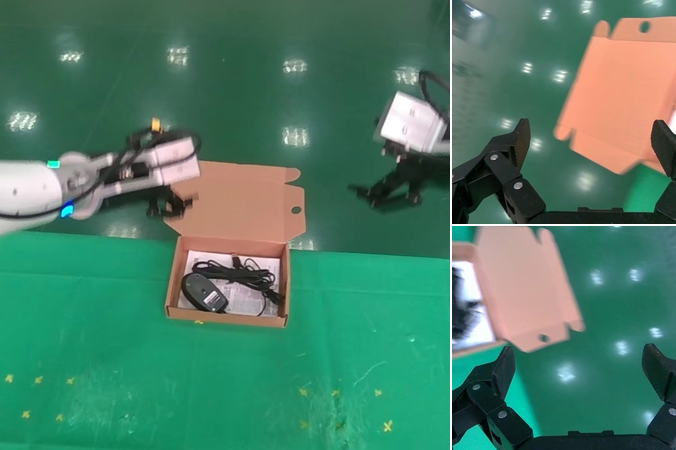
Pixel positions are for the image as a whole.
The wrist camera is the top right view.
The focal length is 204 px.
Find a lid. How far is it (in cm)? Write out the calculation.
Position in the image: (623, 93)
Edges: (604, 167), (644, 18)
Size in the image = sqrt((644 - 604)^2 + (167 - 18)^2) = 154 px
Real size: about 31.6 cm
Depth = focal length * real size / size in the image = 204 * 31.6 / 154 = 41.9 cm
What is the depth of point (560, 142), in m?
0.543
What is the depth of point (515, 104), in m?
0.723
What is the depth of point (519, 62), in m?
0.762
